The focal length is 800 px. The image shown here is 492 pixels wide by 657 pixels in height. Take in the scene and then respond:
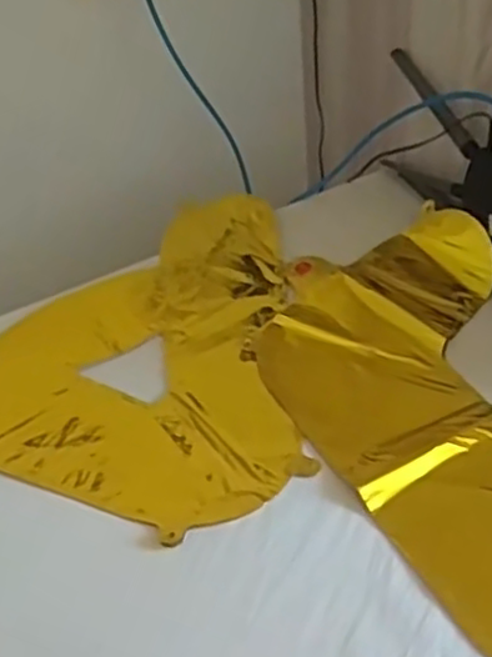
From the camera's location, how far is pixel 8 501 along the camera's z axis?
54.4cm

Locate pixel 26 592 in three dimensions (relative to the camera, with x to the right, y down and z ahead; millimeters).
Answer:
(-140, 169, 507)

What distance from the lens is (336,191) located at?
810mm

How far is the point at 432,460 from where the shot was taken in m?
0.544

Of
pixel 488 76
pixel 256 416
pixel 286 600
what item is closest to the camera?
pixel 286 600

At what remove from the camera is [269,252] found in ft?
2.426

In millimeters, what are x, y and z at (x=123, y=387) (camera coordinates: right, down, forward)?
(-97, 47, 635)

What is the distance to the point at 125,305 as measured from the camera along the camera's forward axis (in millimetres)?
698

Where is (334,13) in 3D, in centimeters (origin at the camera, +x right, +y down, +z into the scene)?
(9.0, -32.0, 84.0)

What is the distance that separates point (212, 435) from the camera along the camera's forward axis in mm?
587

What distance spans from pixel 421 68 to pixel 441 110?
0.197ft

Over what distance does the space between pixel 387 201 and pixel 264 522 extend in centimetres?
39.0

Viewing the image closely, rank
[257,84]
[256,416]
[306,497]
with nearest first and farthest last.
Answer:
[306,497] < [256,416] < [257,84]

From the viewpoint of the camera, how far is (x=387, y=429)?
1.874ft

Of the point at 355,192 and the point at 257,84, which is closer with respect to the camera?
the point at 355,192

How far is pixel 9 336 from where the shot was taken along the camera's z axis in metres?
0.691

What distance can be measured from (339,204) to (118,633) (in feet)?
1.534

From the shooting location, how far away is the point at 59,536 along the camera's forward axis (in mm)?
526

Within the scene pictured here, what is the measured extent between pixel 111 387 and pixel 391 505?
241 millimetres

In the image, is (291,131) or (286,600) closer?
(286,600)

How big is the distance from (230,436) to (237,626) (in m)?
0.148

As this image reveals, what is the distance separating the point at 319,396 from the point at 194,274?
18.4 cm

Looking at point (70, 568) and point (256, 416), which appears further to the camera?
point (256, 416)
